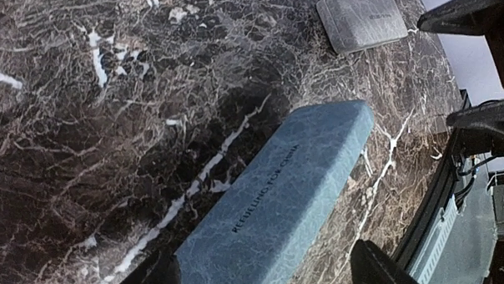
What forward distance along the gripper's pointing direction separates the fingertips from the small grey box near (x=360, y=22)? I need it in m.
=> 0.241m
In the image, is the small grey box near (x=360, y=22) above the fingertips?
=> yes
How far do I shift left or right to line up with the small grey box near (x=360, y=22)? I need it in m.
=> 0.106m right
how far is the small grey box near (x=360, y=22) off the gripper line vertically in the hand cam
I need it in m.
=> 0.054m up
